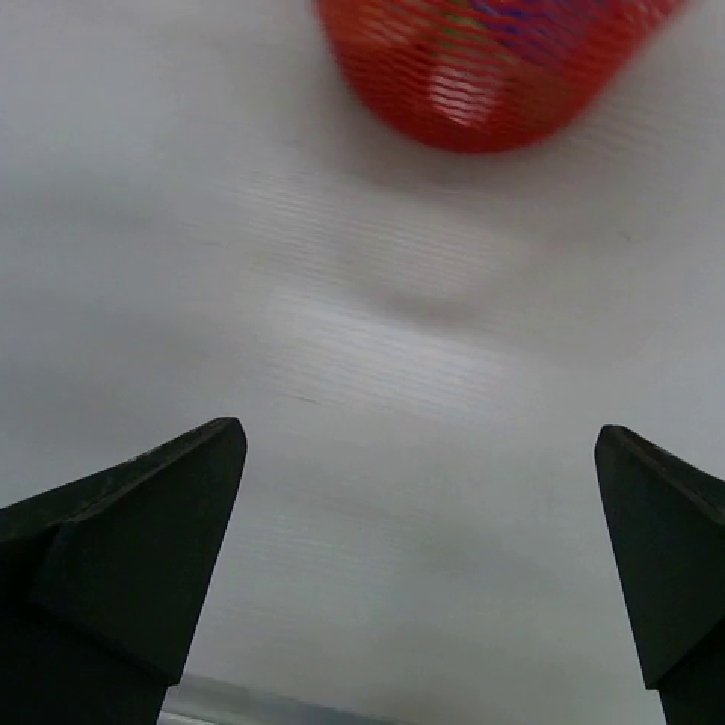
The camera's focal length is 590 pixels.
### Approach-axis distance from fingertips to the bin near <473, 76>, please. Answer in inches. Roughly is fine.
around 8 in

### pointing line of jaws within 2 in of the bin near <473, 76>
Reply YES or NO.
YES

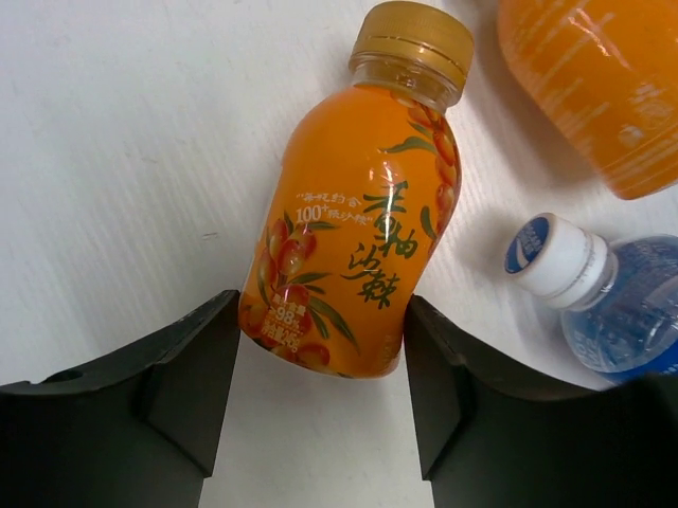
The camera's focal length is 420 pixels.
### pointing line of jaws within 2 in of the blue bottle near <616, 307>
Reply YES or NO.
NO

